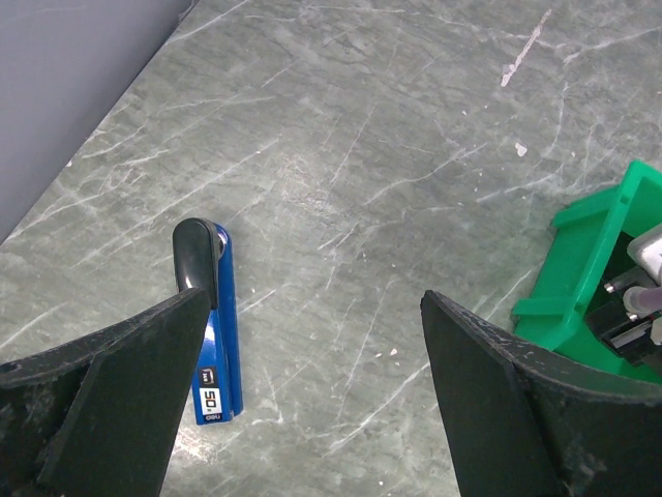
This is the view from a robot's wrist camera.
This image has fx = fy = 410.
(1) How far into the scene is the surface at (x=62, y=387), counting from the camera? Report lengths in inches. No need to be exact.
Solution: 3 in
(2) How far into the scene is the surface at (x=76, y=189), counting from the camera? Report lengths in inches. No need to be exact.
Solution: 13 in
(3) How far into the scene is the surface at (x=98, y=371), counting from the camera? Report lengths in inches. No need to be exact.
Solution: 3 in
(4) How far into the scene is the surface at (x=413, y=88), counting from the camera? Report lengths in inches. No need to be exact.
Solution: 15 in
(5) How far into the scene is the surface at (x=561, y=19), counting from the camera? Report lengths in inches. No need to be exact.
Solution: 16 in
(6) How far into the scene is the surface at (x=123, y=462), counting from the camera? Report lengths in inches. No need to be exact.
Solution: 4 in
